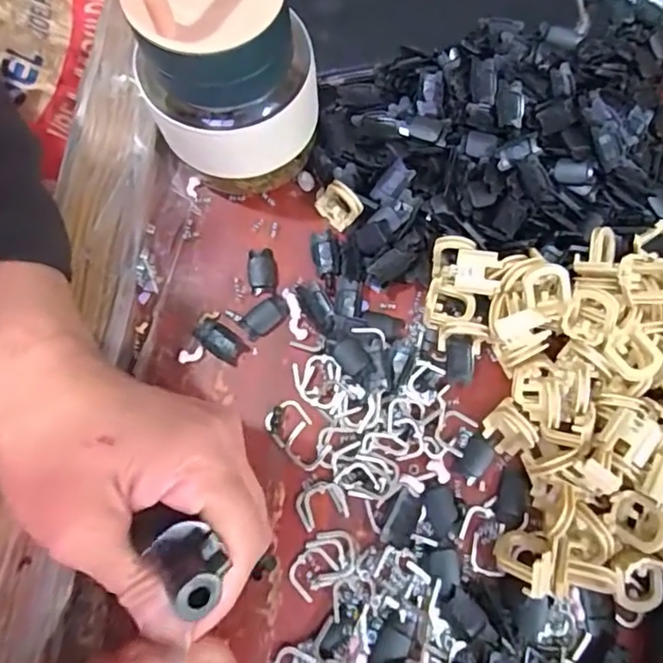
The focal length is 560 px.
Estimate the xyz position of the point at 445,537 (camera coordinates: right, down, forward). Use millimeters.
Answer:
(52, 91, 261)

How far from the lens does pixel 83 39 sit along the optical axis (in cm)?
69.7

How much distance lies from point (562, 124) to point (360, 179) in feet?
0.352

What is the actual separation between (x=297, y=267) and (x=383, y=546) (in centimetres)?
13.8

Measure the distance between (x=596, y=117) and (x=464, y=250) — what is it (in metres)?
0.098

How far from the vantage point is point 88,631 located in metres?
0.261

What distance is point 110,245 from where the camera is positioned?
282 millimetres

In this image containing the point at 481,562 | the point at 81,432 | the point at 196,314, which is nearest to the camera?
the point at 81,432

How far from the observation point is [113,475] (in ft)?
0.622

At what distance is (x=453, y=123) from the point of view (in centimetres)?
27.3

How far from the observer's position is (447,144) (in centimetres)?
27.1

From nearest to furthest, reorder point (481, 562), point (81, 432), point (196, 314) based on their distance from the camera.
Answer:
1. point (81, 432)
2. point (481, 562)
3. point (196, 314)

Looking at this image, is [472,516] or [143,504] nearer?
[143,504]

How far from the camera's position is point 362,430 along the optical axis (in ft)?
0.891

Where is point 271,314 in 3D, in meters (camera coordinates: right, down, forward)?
(-0.029, -0.010, 0.287)

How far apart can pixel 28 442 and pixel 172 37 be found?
14.3cm

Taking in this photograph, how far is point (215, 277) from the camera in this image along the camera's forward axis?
29.3 centimetres

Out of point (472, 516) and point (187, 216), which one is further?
point (187, 216)

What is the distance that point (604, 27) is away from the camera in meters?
0.293

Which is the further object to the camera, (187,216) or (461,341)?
(187,216)

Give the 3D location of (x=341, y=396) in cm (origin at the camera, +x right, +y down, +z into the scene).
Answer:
(0.6, 3.0, 27.5)

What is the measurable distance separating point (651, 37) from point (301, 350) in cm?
27.9

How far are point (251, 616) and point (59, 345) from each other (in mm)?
141
